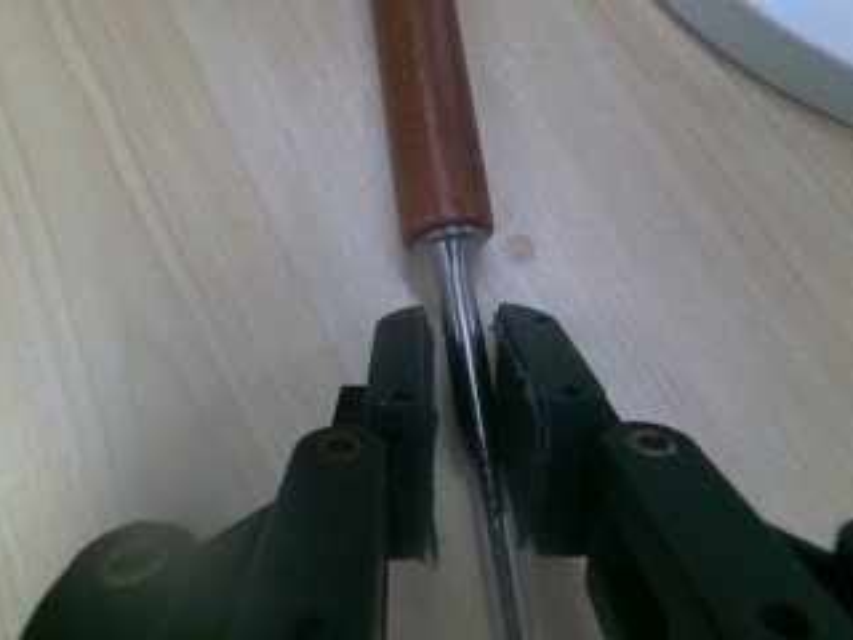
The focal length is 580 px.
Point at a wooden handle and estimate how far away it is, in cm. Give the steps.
Location: (427, 92)
Edge pixels: (388, 123), (473, 111)
Size in pixels = sqrt((473 - 388)^2 + (123 - 111)^2) = 86 px
Actual size ≈ 1.4 cm
Distance from the camera = focal length * actual size / size in pixels = 580 * 1.4 / 86 = 9.4 cm
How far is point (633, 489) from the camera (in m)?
0.06
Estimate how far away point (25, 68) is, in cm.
13.7
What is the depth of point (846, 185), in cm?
11.6
